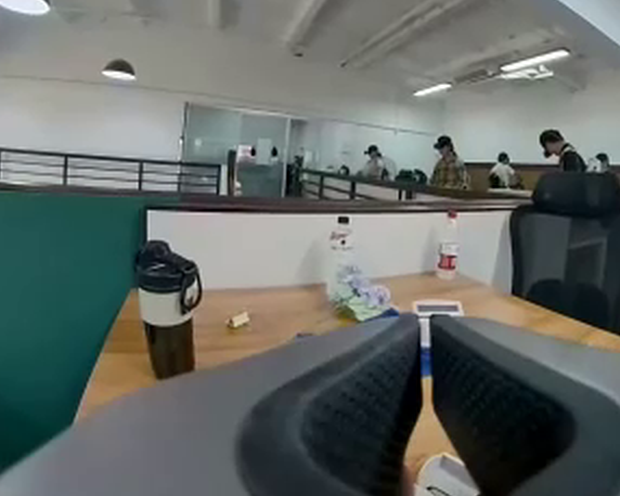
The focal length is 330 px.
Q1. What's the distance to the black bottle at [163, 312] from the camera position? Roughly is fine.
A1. Close to 50 cm.

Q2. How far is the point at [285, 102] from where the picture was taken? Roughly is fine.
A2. Close to 527 cm.

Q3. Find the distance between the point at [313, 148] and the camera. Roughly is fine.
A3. I'd estimate 528 cm.

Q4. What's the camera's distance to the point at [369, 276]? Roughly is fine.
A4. 103 cm from the camera.

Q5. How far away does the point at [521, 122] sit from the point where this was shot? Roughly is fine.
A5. 408 cm, roughly.

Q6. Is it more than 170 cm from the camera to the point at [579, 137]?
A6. yes

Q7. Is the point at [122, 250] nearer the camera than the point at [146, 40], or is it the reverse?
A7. Closer: the point at [122, 250]

